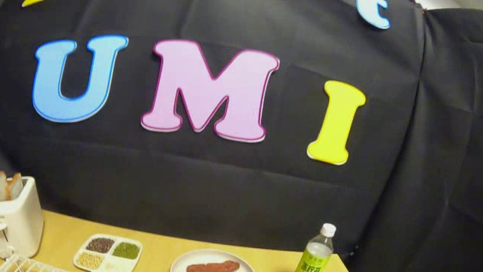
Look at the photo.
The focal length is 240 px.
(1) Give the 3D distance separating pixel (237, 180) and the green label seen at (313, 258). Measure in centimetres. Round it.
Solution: I get 34 centimetres.
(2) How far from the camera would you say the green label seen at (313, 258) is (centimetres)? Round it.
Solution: Close to 40 centimetres.
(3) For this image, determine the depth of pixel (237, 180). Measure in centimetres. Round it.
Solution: I'd estimate 68 centimetres.
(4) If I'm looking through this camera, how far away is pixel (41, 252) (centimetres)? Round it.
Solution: It's 38 centimetres away.
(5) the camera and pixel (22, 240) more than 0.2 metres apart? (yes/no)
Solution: yes
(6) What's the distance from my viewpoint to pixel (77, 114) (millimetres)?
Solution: Estimated at 589 millimetres.
